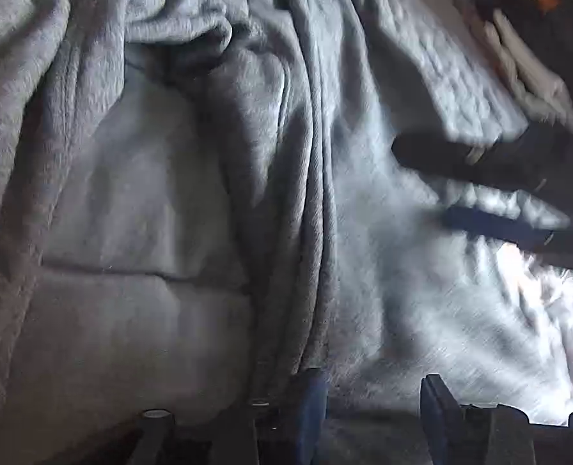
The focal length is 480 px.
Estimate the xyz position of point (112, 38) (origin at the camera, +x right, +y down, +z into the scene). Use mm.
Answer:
(-64, -68, 153)

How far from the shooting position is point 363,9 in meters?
0.38

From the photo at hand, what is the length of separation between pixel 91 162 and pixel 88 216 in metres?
0.02

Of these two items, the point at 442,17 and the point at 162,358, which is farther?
the point at 442,17

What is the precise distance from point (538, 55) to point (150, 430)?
79.1cm

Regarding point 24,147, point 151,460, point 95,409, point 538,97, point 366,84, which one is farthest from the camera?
point 538,97

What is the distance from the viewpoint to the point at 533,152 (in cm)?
13.7

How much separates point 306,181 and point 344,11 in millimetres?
230

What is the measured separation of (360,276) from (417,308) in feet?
0.12

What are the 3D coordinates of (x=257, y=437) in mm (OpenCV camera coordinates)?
(-7, 40, 88)

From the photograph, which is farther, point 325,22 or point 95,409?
point 325,22

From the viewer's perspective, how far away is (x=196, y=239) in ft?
0.54

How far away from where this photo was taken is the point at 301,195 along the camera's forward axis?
0.18 meters

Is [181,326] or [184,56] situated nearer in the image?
[181,326]

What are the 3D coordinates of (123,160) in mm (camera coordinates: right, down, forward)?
(-59, -26, 163)

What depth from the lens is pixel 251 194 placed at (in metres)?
0.18

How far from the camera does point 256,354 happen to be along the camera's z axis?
0.15m

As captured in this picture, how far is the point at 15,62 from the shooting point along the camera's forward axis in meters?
0.12

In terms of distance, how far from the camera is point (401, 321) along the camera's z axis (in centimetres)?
20.1

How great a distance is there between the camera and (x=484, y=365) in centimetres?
22.1

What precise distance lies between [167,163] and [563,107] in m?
0.65

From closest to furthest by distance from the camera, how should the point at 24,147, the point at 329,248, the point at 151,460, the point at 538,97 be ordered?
1. the point at 151,460
2. the point at 24,147
3. the point at 329,248
4. the point at 538,97

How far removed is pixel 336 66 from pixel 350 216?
130mm
